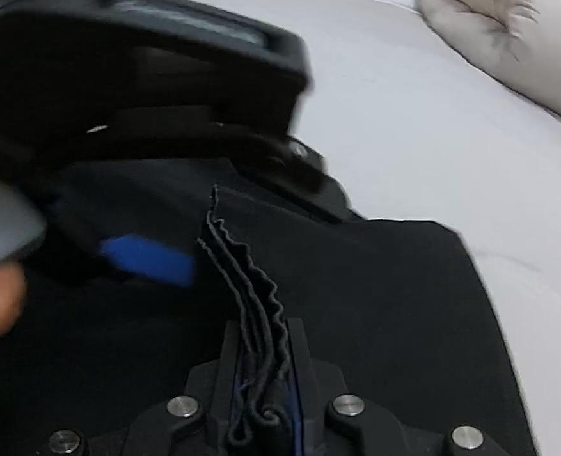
Prompt: Work out how far the surface at (289, 365) is from the camera's viewpoint. Roughly is fine.
Response: 103 millimetres

Prompt: How far off is the surface at (553, 82) from whoever took this picture? Roughly is fine.
Response: 737 millimetres

Prompt: Report the depth value at the surface at (416, 196). Roughly is fine.
Response: 405 millimetres

